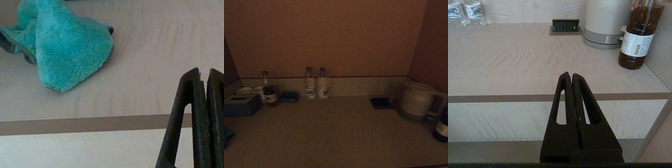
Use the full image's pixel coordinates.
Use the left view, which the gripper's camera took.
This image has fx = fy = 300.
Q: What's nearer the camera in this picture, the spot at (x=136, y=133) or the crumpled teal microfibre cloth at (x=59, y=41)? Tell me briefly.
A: The spot at (x=136, y=133), I think.
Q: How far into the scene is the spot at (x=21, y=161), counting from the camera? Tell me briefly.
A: Close to 14.7 in.
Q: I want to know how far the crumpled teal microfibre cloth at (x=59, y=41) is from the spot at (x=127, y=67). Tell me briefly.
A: Roughly 3.3 in in a straight line.
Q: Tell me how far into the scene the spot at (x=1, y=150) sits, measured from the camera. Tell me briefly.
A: 14.4 in, roughly.
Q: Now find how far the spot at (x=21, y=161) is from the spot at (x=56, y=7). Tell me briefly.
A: Around 7.2 in, point to point.
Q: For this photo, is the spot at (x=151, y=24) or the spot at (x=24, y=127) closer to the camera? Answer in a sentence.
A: The spot at (x=24, y=127) is in front.
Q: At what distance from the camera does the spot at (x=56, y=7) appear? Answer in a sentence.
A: It's 14.6 in away.
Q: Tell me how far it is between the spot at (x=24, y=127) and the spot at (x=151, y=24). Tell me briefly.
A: Roughly 9.1 in.
